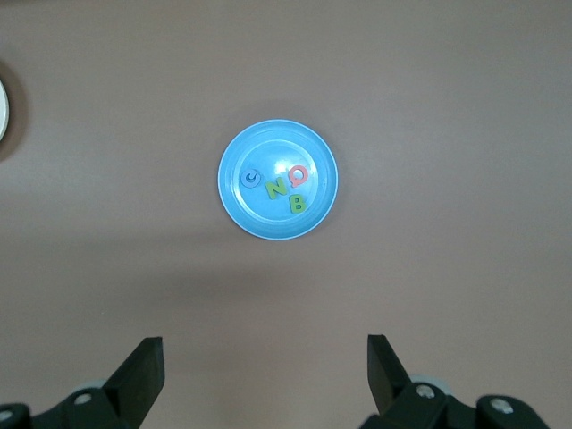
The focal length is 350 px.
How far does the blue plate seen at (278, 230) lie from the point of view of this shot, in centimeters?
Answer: 58.2 centimeters.
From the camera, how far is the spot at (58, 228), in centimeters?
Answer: 61.2 centimeters.
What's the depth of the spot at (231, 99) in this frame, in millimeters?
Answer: 583 millimeters.
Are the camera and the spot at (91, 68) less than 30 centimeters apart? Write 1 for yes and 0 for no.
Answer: 0
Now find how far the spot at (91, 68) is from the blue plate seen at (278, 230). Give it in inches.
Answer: 16.6 inches.
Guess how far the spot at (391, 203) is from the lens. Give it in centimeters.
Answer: 59.0 centimeters.
